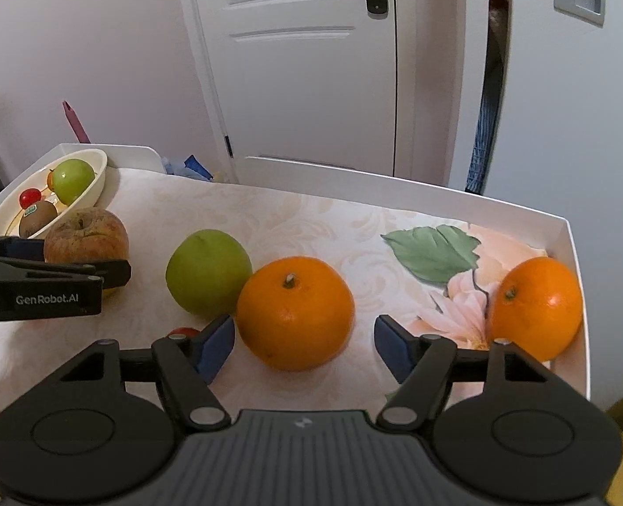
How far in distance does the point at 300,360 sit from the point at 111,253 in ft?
0.493

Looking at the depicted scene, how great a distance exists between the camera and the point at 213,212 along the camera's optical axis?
275 millimetres

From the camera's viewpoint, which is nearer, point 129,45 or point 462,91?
point 462,91

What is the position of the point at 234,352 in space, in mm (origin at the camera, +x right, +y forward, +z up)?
(-45, 182, -59)

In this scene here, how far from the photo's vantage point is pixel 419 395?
0.213ft

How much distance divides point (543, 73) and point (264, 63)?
1.111 m

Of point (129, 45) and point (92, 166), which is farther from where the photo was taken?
point (129, 45)

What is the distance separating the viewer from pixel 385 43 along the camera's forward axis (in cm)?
85.4

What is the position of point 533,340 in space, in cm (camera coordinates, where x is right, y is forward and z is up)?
(11.1, 13.2, -4.4)

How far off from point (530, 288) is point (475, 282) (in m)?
0.061

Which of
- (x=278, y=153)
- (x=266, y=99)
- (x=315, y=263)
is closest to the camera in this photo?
(x=315, y=263)

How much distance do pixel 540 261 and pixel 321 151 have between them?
1.197 meters

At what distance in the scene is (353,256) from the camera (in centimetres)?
22.7

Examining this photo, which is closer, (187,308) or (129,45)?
(187,308)

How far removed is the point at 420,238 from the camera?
0.224 metres

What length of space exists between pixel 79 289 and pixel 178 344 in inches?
3.44

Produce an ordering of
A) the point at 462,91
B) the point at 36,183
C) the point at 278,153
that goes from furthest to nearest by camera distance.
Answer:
the point at 278,153, the point at 36,183, the point at 462,91

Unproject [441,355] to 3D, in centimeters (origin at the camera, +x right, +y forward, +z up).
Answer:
(3.6, 8.4, -2.9)

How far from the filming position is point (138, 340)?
0.625 feet

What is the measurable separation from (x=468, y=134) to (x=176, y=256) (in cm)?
24.7

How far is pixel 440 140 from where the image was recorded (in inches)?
40.41

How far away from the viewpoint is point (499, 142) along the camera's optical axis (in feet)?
0.773

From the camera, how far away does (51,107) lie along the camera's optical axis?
0.666m
